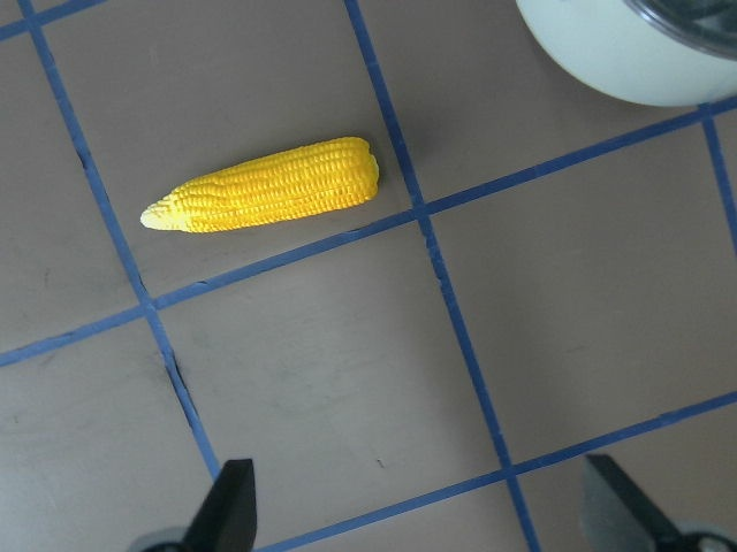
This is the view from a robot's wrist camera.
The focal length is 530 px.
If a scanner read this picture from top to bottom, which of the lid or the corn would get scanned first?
The lid

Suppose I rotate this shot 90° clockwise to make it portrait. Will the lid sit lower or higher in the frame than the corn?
Lower

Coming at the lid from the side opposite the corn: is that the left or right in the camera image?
Right

